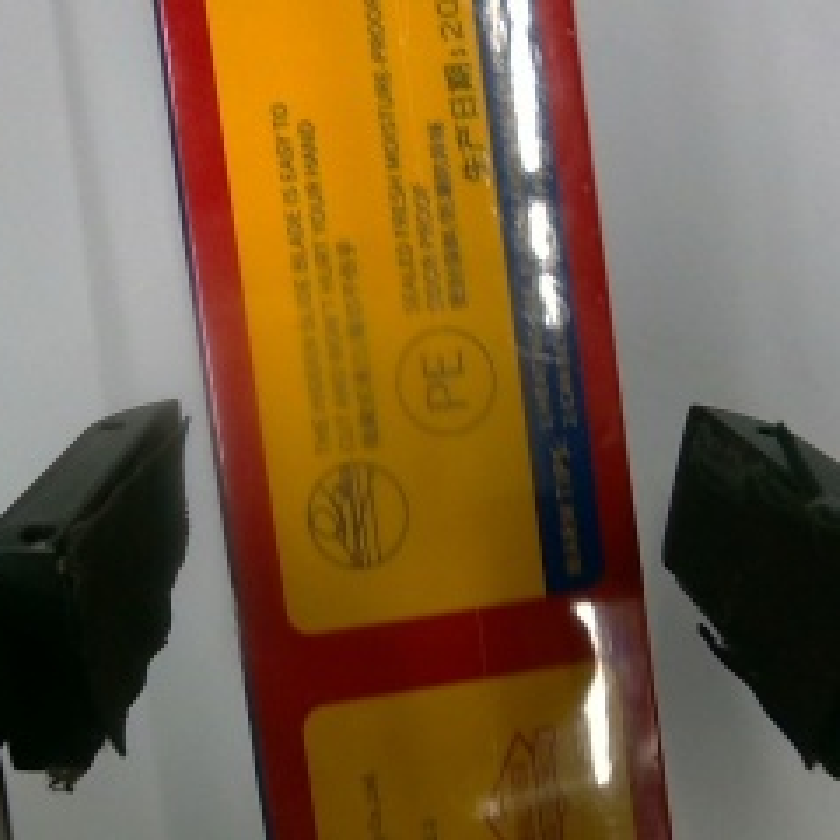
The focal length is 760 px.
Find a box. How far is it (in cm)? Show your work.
Pixel: (393, 218)
Edges: (219, 441), (618, 394)
Span in pixels = √((618 - 219)² + (441 - 394)²) = 402 px
Actual span ≈ 5.1 cm
Depth = focal length × actual span / span in pixels = 760 × 5.1 / 402 = 9.6 cm
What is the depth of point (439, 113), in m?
0.094
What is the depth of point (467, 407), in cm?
9.5
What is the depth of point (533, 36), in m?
0.095
